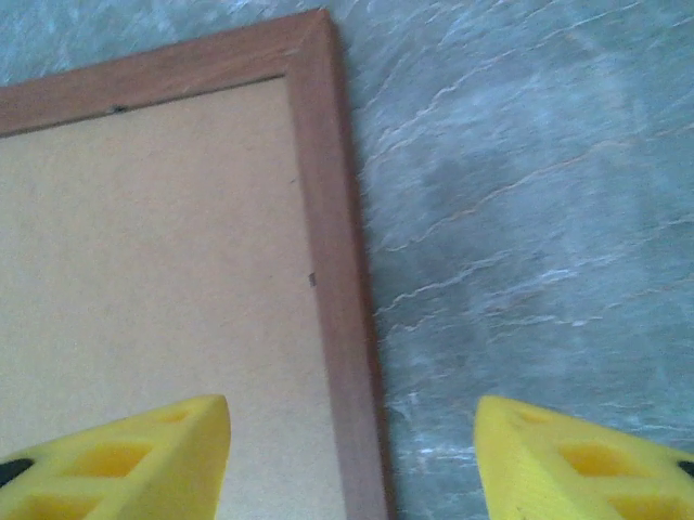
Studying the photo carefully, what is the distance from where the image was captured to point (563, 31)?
12.2cm

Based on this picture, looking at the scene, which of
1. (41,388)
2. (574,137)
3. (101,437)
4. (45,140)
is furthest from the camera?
(41,388)

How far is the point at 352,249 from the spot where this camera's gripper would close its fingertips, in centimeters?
6.2

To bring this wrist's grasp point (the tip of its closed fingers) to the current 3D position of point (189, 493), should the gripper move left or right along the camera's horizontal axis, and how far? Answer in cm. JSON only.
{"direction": "left", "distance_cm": 2.8}

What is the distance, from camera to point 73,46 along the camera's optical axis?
0.531 feet

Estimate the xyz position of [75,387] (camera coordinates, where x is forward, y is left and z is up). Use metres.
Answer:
(0.190, 0.125, -0.059)

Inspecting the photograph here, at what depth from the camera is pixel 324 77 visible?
0.14m

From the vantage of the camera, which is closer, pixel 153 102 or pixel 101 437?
pixel 101 437

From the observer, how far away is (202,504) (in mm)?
79

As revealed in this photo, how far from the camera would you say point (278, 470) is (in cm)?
17.1

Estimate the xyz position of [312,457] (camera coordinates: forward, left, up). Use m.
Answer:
(0.166, 0.015, -0.079)

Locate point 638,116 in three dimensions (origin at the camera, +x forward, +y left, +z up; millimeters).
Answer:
(121, -82, 40)

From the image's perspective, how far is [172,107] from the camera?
155 millimetres

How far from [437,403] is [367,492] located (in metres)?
0.05

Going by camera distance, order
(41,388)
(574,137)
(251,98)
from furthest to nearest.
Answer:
1. (41,388)
2. (251,98)
3. (574,137)

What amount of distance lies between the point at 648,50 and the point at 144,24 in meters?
0.17

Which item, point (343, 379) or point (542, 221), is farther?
point (343, 379)

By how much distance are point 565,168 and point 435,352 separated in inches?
2.85

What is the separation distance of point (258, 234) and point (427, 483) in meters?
0.11

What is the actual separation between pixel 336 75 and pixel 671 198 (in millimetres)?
108

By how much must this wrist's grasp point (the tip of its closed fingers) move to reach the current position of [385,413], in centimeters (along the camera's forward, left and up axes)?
(6.2, -1.2, -2.2)

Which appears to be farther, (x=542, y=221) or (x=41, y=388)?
(x=41, y=388)

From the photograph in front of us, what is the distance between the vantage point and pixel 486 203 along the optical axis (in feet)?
0.44

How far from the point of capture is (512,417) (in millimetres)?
78

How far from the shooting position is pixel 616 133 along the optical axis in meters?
0.12

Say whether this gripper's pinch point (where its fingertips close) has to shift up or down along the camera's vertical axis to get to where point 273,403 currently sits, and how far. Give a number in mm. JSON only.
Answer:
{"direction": "down", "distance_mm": 23}

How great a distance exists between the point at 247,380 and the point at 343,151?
0.10 metres
